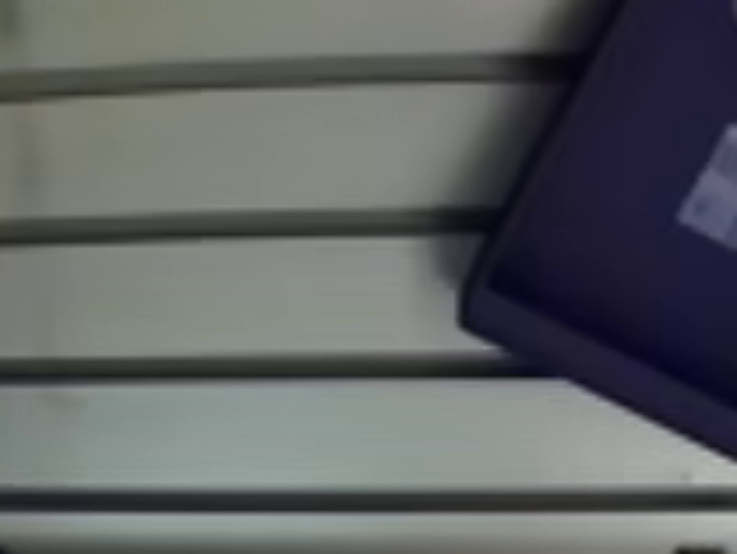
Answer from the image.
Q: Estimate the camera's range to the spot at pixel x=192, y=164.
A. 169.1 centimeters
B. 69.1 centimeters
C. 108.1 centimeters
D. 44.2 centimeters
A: D
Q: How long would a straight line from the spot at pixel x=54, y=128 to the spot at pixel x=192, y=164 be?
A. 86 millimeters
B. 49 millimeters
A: B
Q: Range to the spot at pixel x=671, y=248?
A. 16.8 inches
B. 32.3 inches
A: A
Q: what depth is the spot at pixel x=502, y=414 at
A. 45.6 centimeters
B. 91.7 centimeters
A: A
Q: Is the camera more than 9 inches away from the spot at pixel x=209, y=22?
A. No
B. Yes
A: B
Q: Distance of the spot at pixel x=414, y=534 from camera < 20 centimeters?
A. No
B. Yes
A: A
